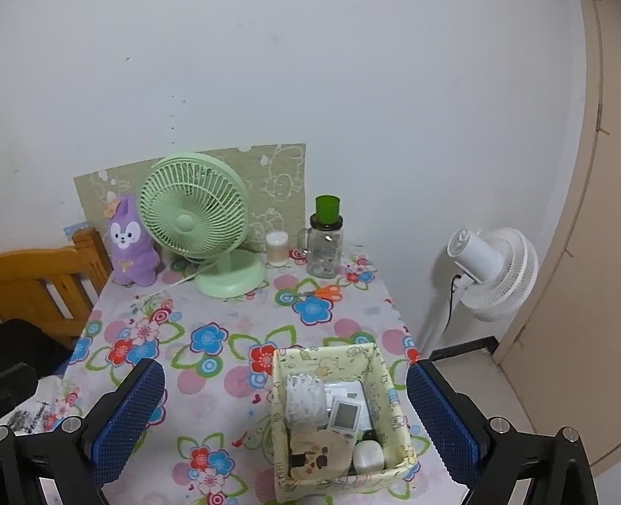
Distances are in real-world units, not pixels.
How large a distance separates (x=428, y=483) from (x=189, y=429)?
372mm

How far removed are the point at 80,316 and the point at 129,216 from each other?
45.8cm

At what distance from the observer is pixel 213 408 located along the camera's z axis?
0.402m

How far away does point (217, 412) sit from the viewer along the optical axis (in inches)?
15.59

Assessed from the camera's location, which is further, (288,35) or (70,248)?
(70,248)

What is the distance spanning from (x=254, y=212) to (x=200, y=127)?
253 millimetres

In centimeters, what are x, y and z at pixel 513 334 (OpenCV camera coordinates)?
(101.2, 37.3, 115.3)

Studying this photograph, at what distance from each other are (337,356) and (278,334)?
17.1cm

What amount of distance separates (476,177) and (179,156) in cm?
79.9

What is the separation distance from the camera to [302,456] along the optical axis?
30.7cm

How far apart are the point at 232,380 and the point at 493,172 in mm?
908

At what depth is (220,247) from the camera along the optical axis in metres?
0.533

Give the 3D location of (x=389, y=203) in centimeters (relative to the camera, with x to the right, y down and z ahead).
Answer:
(21.7, -13.6, 77.7)

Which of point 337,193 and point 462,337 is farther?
point 462,337

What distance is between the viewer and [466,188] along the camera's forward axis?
0.787 metres

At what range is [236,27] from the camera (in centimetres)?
47.3

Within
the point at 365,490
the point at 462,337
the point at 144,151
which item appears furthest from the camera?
the point at 462,337

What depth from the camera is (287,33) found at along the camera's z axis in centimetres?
49.9

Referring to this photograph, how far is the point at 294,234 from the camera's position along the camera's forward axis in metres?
0.783

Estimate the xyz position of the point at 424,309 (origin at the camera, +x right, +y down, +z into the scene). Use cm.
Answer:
(43.9, 20.7, 104.9)

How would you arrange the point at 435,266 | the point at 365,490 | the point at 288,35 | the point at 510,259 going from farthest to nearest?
the point at 435,266
the point at 510,259
the point at 288,35
the point at 365,490

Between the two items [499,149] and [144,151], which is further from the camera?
[499,149]

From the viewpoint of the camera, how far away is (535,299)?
1.025 meters
